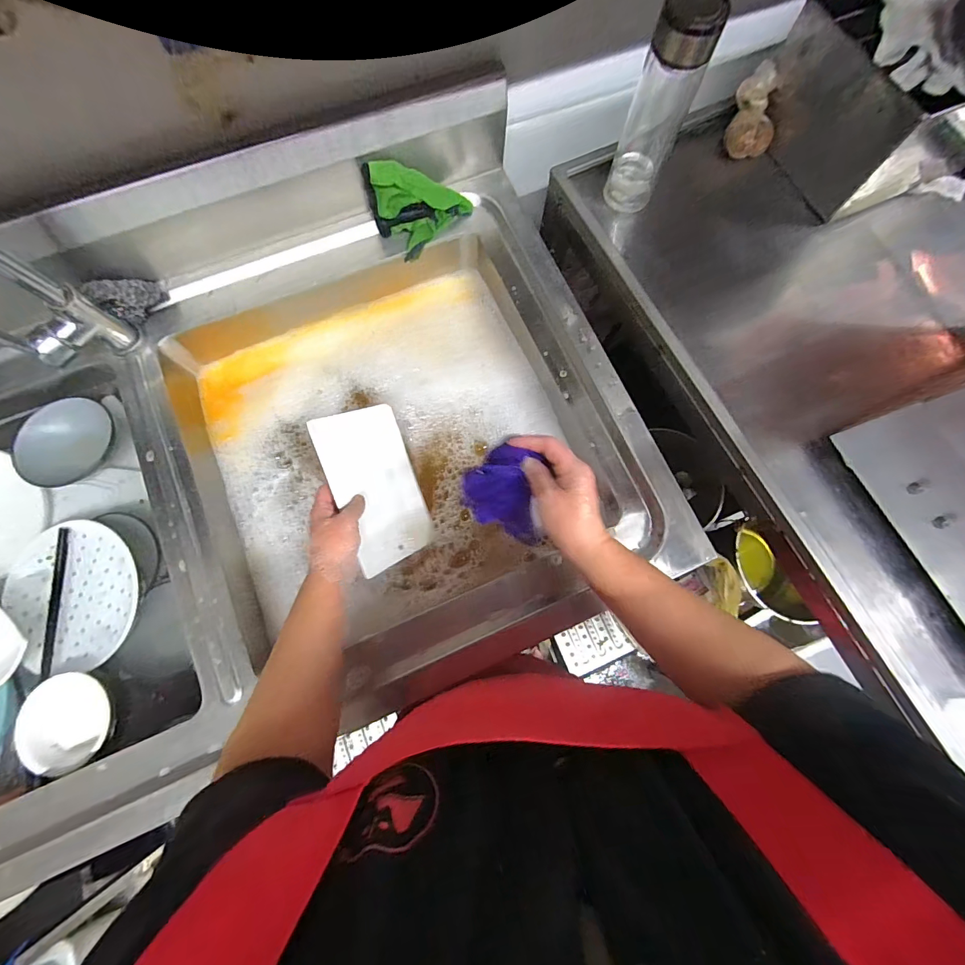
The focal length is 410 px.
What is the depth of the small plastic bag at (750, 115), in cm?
57.4
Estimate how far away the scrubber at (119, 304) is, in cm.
55.8
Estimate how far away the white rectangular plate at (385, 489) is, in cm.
57.2
